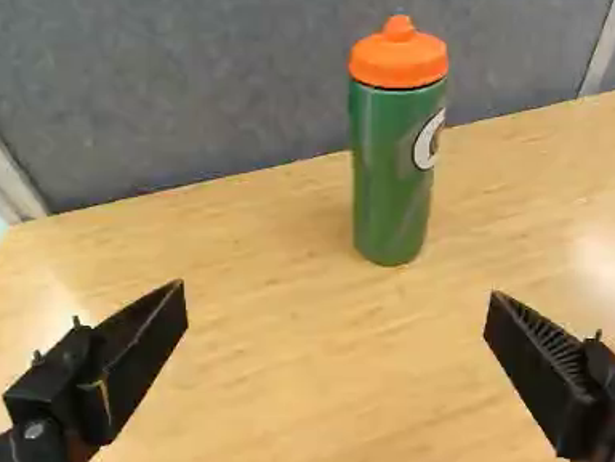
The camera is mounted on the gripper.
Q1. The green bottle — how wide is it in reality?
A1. 6.6 cm

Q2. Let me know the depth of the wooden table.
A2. 26.3 cm

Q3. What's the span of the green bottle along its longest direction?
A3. 21.8 cm

